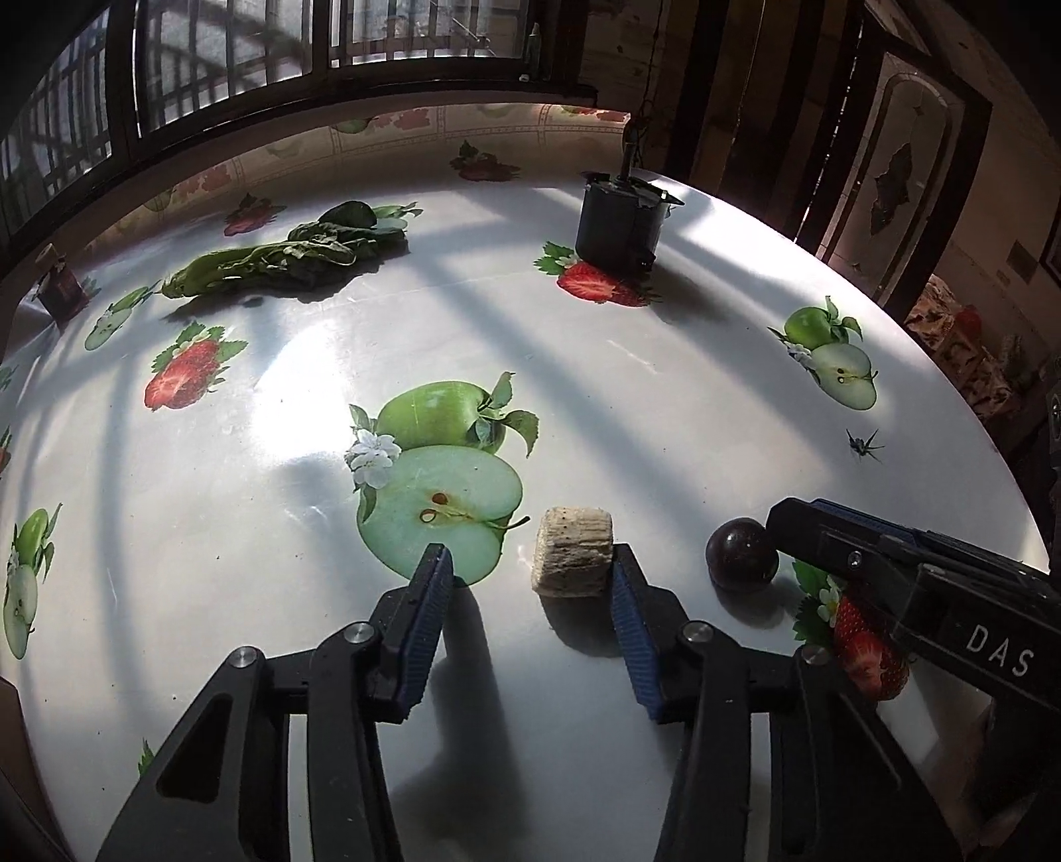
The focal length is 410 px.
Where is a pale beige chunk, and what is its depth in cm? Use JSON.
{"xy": [572, 552], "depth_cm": 10.7}
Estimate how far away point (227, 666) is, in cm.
5.9
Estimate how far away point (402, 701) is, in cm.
6.6
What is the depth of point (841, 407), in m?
0.20
